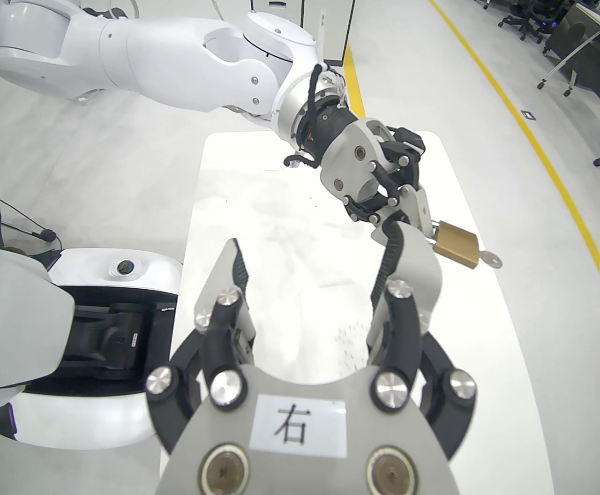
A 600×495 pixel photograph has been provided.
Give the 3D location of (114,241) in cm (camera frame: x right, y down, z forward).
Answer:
(-109.0, 2.9, 120.5)

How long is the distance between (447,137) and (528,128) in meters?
0.849

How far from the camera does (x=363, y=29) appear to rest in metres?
2.360

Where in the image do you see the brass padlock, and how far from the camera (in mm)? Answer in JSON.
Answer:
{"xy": [456, 244], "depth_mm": 188}

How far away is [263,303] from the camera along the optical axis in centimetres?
38.9

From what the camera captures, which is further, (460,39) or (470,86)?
(460,39)

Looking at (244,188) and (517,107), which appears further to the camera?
(517,107)

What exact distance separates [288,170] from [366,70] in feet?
6.881

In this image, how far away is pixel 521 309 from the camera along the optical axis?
1100 millimetres

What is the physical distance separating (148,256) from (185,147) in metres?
0.987

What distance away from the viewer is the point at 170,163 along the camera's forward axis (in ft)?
4.723

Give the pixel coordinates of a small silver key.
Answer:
(492, 259)

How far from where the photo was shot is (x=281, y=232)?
1.466 ft

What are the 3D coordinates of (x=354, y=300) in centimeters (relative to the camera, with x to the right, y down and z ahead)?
(8.9, 11.3, 39.1)

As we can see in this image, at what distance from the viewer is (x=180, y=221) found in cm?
127.0

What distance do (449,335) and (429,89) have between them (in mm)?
2284

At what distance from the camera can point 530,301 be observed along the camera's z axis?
1.119m

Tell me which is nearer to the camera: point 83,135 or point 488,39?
point 83,135

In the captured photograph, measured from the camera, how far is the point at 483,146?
1.618m
